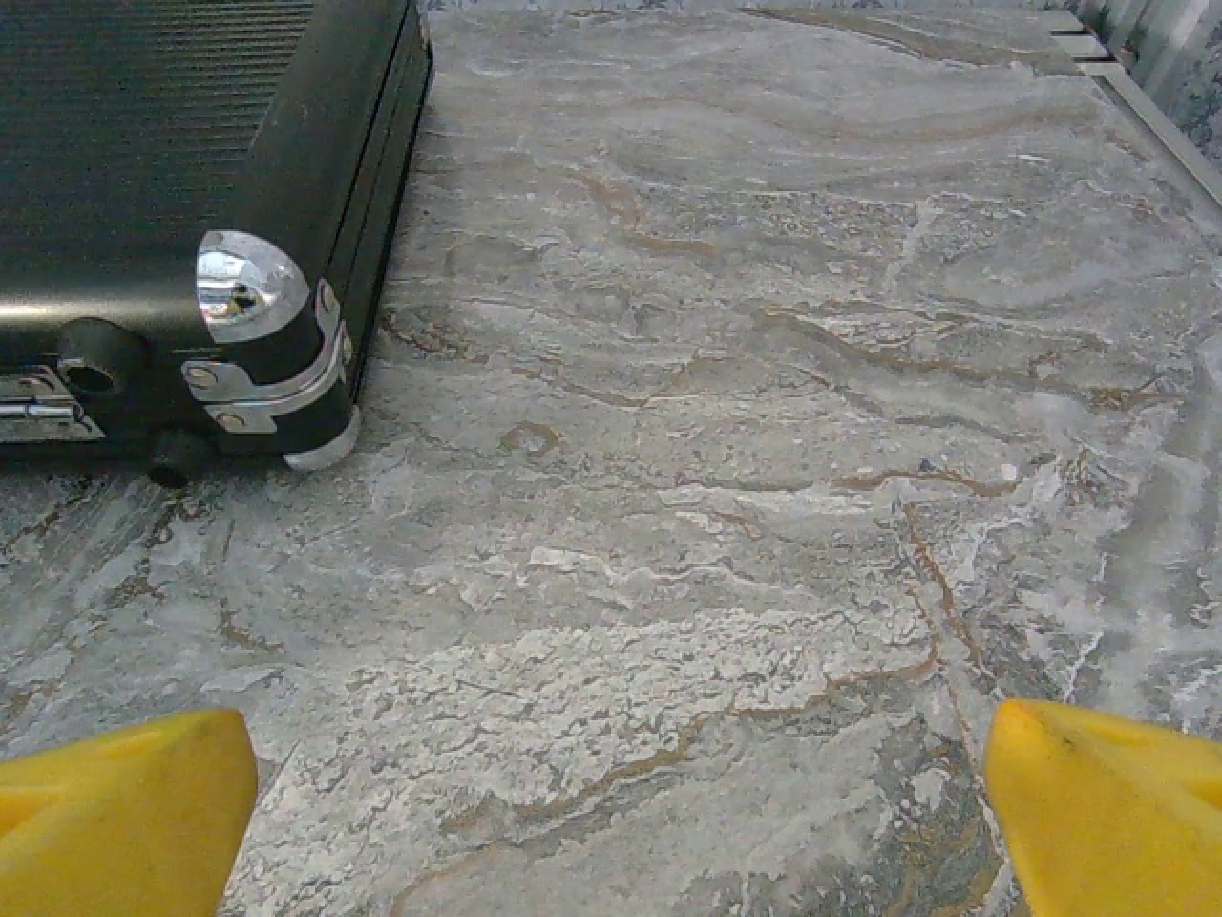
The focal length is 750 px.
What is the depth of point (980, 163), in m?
0.279
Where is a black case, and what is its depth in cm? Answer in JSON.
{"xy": [205, 153], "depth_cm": 15.8}
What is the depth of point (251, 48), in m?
0.189
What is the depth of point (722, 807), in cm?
14.2
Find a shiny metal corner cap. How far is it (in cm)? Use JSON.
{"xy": [252, 291], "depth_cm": 14.1}
